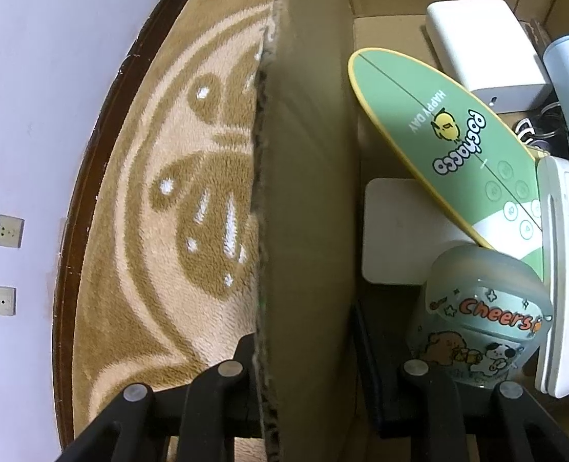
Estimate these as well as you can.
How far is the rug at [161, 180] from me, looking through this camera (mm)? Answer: 224 mm
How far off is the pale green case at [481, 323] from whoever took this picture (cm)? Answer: 8.9 cm
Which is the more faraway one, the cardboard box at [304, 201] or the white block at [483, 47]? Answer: The white block
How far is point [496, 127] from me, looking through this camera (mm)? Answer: 110 mm
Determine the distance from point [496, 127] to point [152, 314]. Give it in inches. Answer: 9.4 in
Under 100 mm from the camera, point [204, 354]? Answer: No
